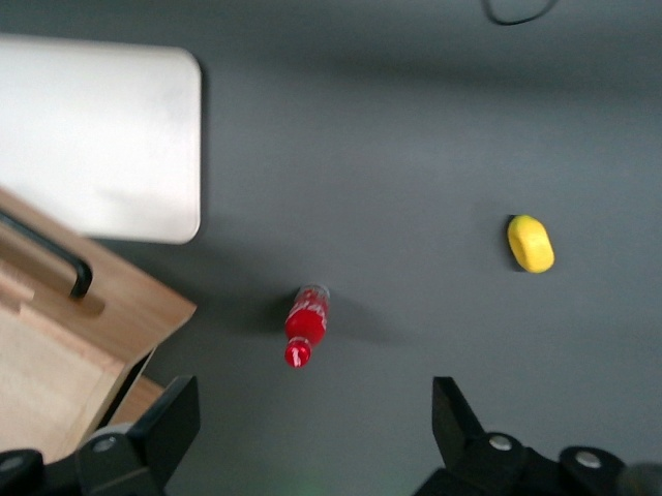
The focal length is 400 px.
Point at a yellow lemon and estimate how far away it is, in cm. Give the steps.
Position in the image: (530, 242)
Opposite edges: (520, 215), (539, 272)
Span in pixels = √((539 − 520)² + (272 − 215)²) = 60 px
Real span ≈ 8.5 cm
Depth = focal length × real span ÷ span in pixels = 400 × 8.5 ÷ 60 = 56.7 cm
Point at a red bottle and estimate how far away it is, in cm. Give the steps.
Position in the image: (306, 319)
Opposite edges: (285, 324), (325, 328)
Span in pixels = √((325 − 285)² + (328 − 324)²) = 40 px
Real span ≈ 5.2 cm
Depth = focal length × real span ÷ span in pixels = 400 × 5.2 ÷ 40 = 52.0 cm
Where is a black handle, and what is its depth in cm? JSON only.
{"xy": [84, 273], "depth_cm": 34.1}
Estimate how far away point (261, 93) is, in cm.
56.0
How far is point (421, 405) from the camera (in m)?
0.66
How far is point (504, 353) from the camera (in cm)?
63.6
